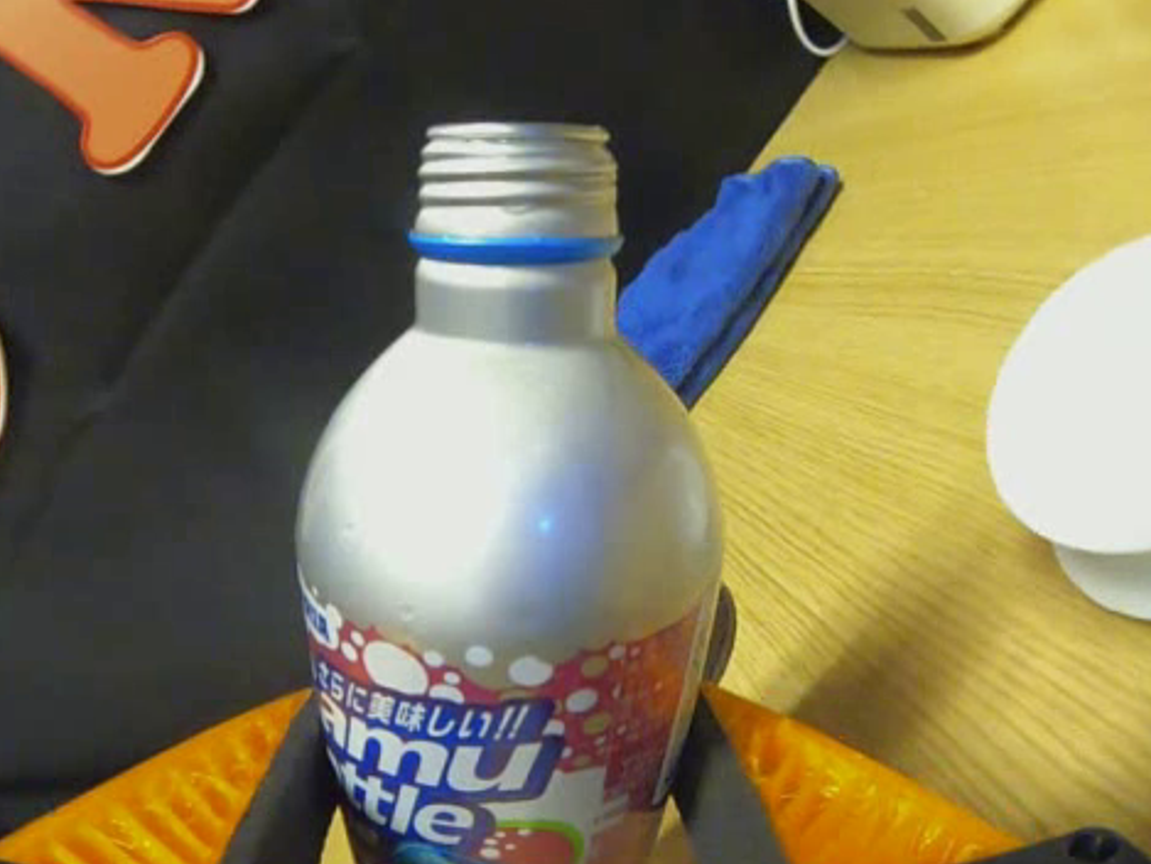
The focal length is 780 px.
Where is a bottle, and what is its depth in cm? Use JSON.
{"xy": [514, 528], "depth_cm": 8.9}
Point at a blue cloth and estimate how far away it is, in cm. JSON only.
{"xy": [710, 276], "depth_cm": 41.5}
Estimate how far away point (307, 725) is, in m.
0.123
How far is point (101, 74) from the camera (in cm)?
43.4
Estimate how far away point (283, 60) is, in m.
0.458
